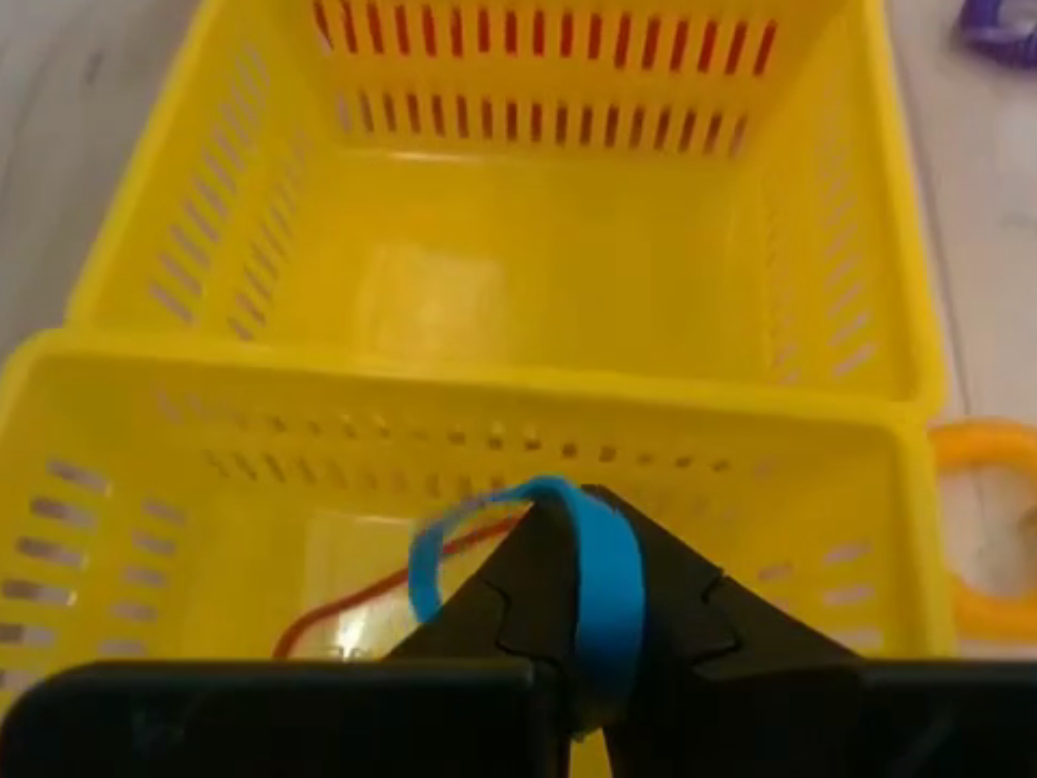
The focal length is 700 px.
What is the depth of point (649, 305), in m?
0.19
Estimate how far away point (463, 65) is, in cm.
18.5
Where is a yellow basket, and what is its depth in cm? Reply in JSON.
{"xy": [577, 184], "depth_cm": 20.4}
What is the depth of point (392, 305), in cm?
18.8
